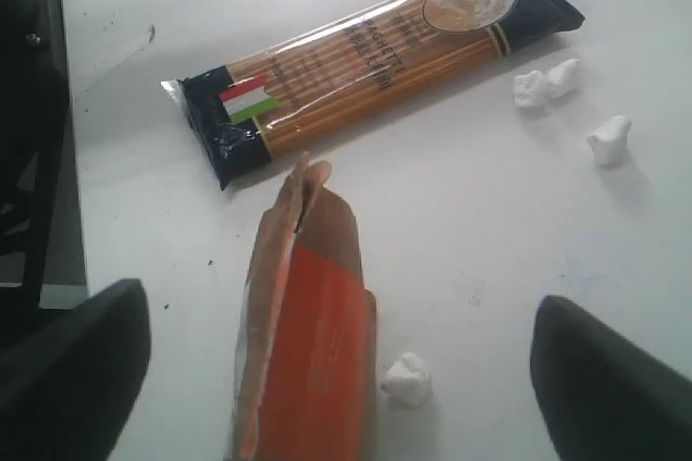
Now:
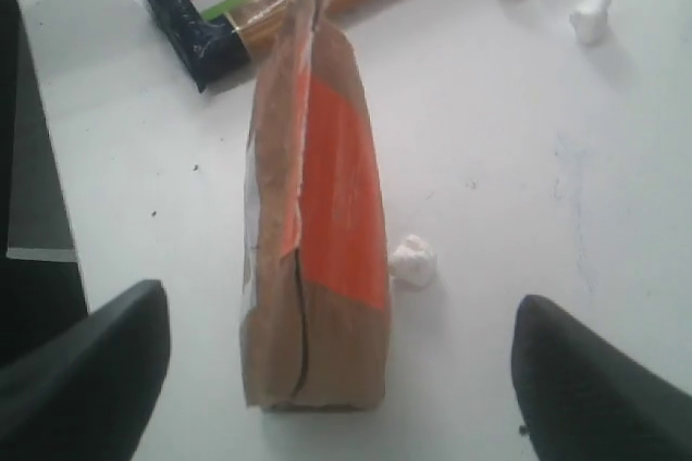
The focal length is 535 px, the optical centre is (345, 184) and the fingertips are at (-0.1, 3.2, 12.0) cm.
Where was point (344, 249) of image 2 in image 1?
[317, 417]
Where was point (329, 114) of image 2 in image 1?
[315, 283]
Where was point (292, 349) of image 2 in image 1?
out of view
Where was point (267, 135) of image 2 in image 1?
[260, 287]
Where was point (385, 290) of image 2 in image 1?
[364, 440]
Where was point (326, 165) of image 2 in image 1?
[307, 335]
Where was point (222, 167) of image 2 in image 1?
[234, 266]
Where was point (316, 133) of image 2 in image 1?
[298, 306]
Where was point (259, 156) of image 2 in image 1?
[252, 302]
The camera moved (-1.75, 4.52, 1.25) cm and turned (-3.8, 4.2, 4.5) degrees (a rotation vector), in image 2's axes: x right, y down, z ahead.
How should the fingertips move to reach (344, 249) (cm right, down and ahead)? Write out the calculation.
In image 1: (317, 417)
Lens distortion: small
With the camera's turn undone = (317, 417) rotated by (3.8, -4.2, -4.5) degrees = (295, 380)
Shift in y = 380 - 249 = 131 px
Pixels from centre = 380 - 184 = 196 px
Depth = (focal length * move down - pixels from centre * move ahead) / shift = (535 * 4.52 - 196 * 1.25) / 131 = (2418.2 - 245) / 131 = 2173.2 / 131 = 16.6 cm
Right of the camera = (x - centre x) * depth / focal length = (344 - 345) * 16.6 / 535 = 0.0 cm
Down from the camera = (y - centre y) * depth / focal length = (249 - 184) * 16.6 / 535 = 2.0 cm
Offset = (right, down, depth) - fingertips = (0.0, 2.0, 16.6) - (-0.1, 3.2, 12.0) = (0.1, -1.2, 4.6) cm
Between the fingers? no
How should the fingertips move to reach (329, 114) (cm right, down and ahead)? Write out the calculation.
In image 1: (315, 283)
Lens distortion: small
With the camera's turn undone = (315, 283) rotated by (3.8, -4.2, -4.5) degrees = (282, 251)
Shift in y = 251 - 114 = 137 px
Pixels from centre = 251 - 184 = 67 px
Depth = (focal length * move down - pixels from centre * move ahead) / shift = (535 * 4.52 - 67 * 1.25) / 137 = (2418.2 - 83.75) / 137 = 2334.45 / 137 = 17.0 cm
Right of the camera = (x - centre x) * depth / focal length = (329 - 345) * 17.0 / 535 = -0.5 cm
Down from the camera = (y - centre y) * depth / focal length = (114 - 184) * 17.0 / 535 = -2.2 cm
Offset = (right, down, depth) - fingertips = (-0.5, -2.2, 17.0) - (-0.1, 3.2, 12.0) = (-0.4, -5.4, 5.0) cm
Between the fingers? no
